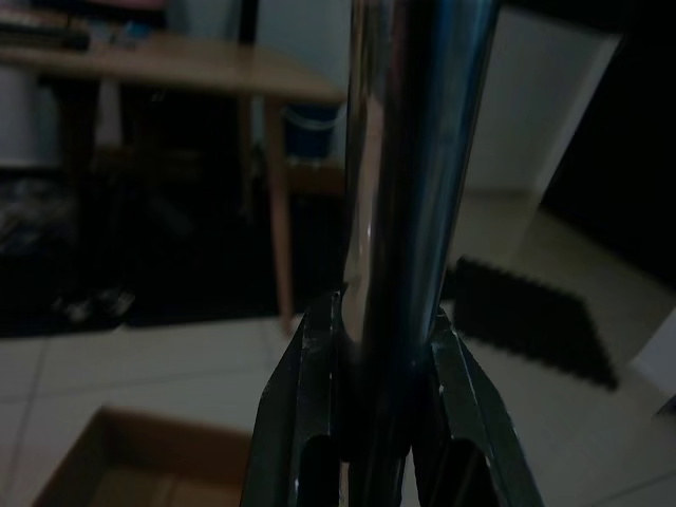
please estimate depth for pixel (334,343)
In metres, please. Round it.
Answer:
0.08
Length of the straight line joining pixel (332,394) and pixel (334,343), in metres? Round it.
Answer:
0.01
Which of the two, pixel (39,376) or pixel (456,146), is further from the camera?
Answer:
pixel (39,376)
Compare pixel (120,288) with pixel (423,245): which one is closer to the camera?
Answer:
pixel (423,245)
i need the depth for pixel (332,394)
In metres, please. Round it.
Answer:
0.07
